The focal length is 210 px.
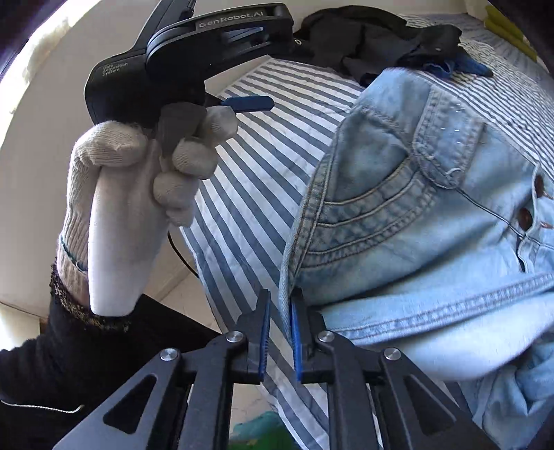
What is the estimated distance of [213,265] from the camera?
0.757ft

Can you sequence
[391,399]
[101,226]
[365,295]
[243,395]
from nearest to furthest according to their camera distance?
[391,399], [101,226], [365,295], [243,395]

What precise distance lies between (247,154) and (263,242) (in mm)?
139

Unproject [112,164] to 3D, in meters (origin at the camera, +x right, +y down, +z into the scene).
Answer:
(-0.096, -0.043, 0.091)

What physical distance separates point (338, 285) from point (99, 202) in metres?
0.170

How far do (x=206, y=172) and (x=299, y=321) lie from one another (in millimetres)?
105

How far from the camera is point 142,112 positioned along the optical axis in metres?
0.097

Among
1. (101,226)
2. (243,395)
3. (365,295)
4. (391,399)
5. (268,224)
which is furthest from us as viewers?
(243,395)

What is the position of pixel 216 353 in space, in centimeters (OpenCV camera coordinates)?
(-2.1, 3.9, 6.4)

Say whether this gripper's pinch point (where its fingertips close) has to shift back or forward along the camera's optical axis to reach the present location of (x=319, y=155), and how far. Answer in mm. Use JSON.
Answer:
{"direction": "forward", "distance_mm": 97}

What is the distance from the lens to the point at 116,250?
4.25 inches

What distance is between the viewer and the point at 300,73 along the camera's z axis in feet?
1.046

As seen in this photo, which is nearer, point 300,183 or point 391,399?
point 391,399

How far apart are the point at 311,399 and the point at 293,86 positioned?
1.429ft

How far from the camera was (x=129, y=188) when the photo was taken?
0.104 metres

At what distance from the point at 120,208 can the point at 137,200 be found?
0.012 m

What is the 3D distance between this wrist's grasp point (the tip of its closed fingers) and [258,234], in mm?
103

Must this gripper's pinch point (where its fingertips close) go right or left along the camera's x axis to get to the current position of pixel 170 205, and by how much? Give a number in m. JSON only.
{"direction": "left", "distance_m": 0.069}

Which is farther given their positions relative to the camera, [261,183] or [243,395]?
[243,395]

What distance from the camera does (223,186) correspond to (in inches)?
10.76

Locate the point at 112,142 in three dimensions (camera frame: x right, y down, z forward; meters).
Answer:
(-0.093, -0.055, 0.084)

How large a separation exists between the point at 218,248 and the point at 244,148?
150mm

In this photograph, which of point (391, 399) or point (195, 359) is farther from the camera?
point (195, 359)

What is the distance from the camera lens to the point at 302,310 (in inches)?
3.71

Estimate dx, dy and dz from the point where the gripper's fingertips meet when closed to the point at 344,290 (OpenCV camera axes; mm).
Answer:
(47, 0, 20)

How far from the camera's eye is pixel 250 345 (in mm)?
74

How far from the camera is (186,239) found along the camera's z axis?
267 millimetres
